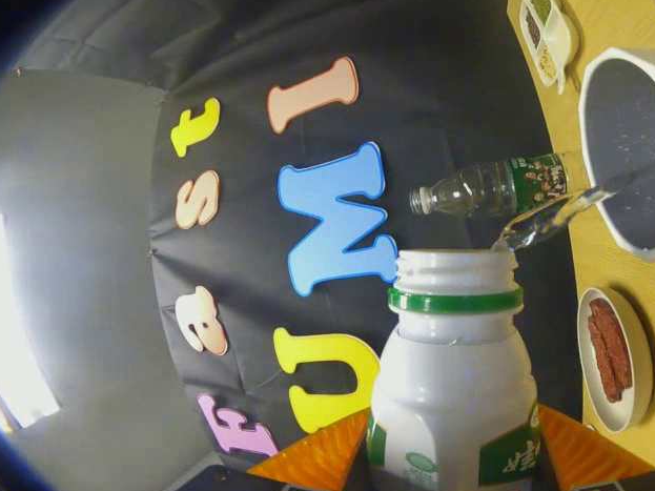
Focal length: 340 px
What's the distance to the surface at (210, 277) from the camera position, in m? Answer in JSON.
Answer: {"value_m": 1.043}
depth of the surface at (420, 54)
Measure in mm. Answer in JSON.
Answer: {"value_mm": 754}
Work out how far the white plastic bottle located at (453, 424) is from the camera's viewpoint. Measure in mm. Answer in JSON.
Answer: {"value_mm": 76}
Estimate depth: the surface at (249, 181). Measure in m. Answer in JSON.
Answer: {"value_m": 0.986}
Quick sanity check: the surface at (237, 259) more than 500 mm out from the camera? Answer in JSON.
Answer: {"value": true}
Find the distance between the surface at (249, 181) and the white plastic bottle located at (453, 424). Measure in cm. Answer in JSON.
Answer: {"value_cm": 98.5}
